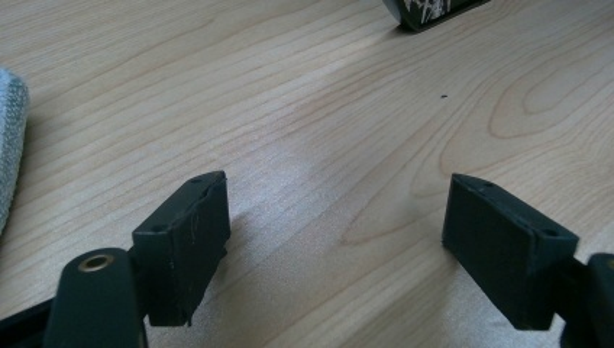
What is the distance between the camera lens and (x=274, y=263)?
0.325ft

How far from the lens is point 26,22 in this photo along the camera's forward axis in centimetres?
15.6

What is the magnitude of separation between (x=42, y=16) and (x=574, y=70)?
25.9 centimetres

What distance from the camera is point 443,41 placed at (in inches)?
5.96

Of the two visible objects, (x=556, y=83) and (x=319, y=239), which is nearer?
(x=319, y=239)

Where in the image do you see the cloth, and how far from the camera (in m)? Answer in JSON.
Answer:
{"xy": [12, 137], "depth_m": 0.103}

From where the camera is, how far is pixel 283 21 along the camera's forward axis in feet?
0.52

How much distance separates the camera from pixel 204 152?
0.390 ft

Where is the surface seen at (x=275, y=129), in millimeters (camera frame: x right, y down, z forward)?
(-12, -18, 124)

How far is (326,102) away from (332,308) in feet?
0.26

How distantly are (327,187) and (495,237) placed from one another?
55 mm

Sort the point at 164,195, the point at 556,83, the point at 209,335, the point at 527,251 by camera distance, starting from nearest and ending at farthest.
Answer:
the point at 527,251 < the point at 209,335 < the point at 164,195 < the point at 556,83

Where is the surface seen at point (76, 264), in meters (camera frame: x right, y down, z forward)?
(-0.042, 0.017, 0.057)

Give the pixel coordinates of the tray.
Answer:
(426, 12)

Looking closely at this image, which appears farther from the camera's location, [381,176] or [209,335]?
[381,176]

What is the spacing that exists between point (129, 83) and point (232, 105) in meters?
0.05

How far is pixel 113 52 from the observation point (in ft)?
0.48

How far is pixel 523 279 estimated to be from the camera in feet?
0.21

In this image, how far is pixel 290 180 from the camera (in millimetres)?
113
